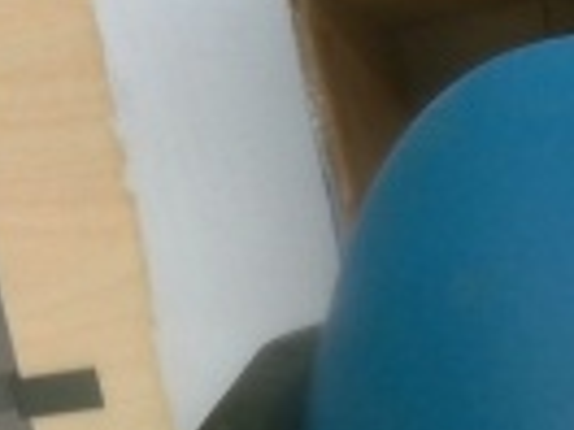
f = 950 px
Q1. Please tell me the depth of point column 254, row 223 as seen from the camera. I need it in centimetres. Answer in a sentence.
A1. From the viewpoint of this photo, point column 254, row 223 is 46.8 cm away.

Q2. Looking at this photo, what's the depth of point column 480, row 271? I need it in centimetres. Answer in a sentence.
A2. Point column 480, row 271 appears at a camera distance of 7.6 cm.

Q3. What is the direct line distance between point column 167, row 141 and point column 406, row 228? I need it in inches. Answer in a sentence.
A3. The actual distance between point column 167, row 141 and point column 406, row 228 is close to 15.7 in.

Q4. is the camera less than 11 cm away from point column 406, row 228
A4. yes

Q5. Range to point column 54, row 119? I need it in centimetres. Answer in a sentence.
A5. Measured from the camera, point column 54, row 119 is 50.5 cm away.

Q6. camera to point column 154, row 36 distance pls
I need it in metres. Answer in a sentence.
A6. Along the camera's viewing axis, point column 154, row 36 is 0.475 m out.

